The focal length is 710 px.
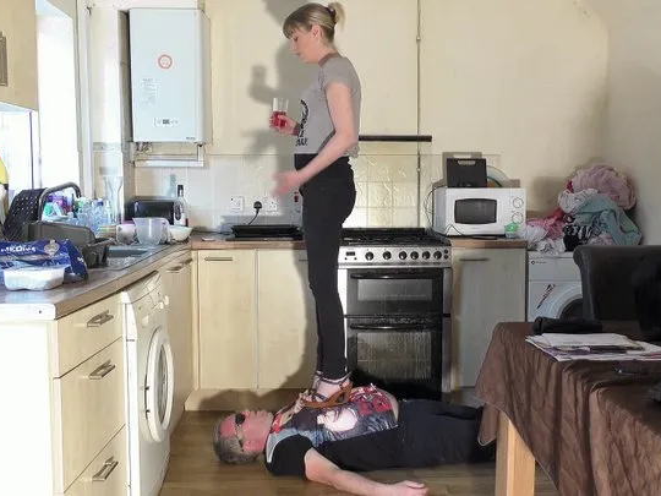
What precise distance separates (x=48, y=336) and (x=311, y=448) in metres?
1.39

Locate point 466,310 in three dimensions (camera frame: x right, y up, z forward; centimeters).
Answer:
(71, -33, 370)

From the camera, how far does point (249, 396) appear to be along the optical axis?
3.79 metres

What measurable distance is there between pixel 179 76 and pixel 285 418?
77.1 inches

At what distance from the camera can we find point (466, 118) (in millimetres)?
4325

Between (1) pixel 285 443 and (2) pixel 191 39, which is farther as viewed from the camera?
(2) pixel 191 39

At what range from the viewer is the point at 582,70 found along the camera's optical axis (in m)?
4.32

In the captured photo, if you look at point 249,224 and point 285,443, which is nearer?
point 285,443

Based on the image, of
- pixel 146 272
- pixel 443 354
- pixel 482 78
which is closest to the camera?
pixel 146 272

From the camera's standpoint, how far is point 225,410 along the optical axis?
3.77 m

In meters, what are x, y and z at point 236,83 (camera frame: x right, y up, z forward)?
(-0.55, 0.97, 4.22)

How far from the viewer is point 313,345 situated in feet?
12.3

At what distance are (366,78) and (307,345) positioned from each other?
5.38 ft

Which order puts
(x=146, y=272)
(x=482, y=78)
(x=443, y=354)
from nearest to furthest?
(x=146, y=272)
(x=443, y=354)
(x=482, y=78)

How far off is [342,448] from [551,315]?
150 centimetres

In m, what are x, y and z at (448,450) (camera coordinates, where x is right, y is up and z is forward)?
(0.47, -0.81, 2.84)

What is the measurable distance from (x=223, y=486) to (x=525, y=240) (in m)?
1.97

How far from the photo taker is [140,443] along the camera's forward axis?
2.30 metres

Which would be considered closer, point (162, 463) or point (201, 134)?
point (162, 463)

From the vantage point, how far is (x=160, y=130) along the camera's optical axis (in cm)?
383

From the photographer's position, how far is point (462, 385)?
12.3 ft

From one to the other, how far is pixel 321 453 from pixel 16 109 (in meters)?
1.66

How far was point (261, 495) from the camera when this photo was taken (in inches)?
105
